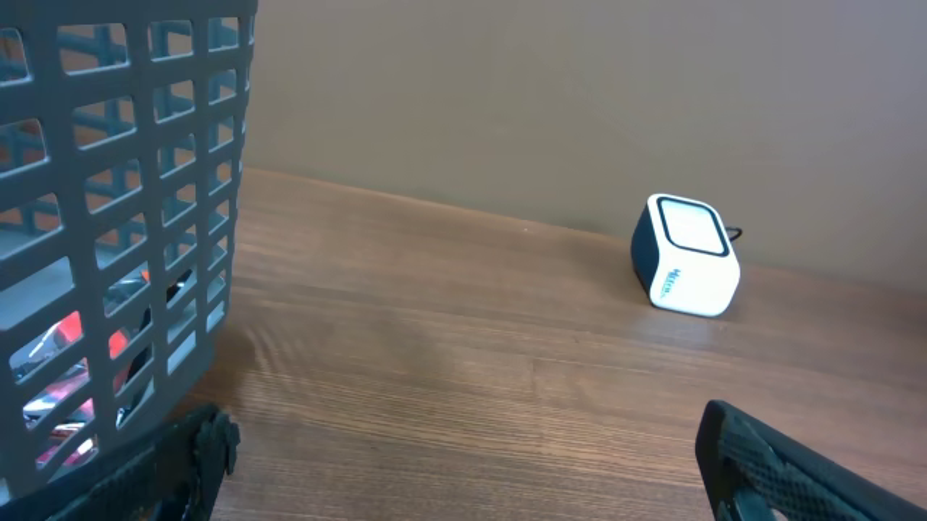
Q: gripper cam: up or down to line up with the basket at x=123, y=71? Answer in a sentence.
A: For the jaws to point directly at the basket, the camera frame direction is up.
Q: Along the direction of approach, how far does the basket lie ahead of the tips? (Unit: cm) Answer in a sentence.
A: Looking down the gripper's axis, the fingertips are behind the basket by 9.4 cm.
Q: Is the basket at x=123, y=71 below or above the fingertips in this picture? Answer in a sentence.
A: The basket at x=123, y=71 appears above the fingertips in the picture.
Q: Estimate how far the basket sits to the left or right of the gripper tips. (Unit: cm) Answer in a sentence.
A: The off-center distance of the basket from the gripper centerline is 11.2 cm left.
